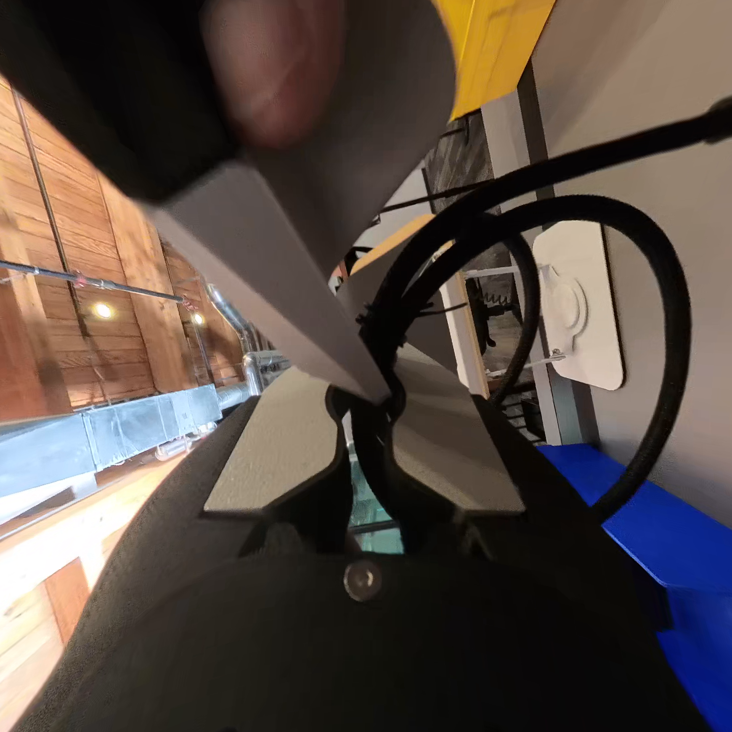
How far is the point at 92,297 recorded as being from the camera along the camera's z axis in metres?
2.672

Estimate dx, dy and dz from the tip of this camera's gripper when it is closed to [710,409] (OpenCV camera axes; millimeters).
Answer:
(303, 49, 128)

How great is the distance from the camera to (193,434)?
253.6 cm

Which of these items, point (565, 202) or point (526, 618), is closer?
point (526, 618)

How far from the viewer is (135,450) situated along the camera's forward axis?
1813mm

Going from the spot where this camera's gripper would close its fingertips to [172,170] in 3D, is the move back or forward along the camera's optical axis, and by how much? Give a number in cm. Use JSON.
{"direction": "back", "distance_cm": 10.6}

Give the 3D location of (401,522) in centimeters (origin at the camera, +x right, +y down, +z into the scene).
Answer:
(0.9, 3.9, 7.6)

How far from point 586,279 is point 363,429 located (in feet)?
1.385

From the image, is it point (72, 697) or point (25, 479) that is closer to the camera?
point (72, 697)

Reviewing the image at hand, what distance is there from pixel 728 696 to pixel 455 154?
377.2 cm

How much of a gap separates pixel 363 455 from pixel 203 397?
109.03 inches

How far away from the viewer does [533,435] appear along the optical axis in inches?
103.79

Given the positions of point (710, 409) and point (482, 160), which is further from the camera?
point (482, 160)

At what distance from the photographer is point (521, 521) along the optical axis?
0.200 ft

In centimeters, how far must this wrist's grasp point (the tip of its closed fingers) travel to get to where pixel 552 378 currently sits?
52.4

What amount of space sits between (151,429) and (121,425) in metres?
0.219

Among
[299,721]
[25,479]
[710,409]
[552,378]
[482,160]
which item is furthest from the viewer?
[482,160]

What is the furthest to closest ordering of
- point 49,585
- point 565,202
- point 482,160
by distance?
1. point 482,160
2. point 49,585
3. point 565,202

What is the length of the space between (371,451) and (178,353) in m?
3.523

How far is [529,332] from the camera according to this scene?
0.452 ft

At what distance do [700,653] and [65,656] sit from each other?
57.7 cm

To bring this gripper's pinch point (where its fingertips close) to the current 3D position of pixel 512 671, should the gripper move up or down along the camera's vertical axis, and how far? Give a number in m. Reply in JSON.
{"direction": "down", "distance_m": 0.050}

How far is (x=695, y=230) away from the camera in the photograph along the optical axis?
249mm

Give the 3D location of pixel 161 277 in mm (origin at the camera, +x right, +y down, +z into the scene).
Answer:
(-2032, -877, 3051)

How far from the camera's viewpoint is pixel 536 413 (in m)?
2.236

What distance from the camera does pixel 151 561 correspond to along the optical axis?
55 mm

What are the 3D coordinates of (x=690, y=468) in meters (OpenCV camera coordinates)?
(0.320, 0.101, 0.303)
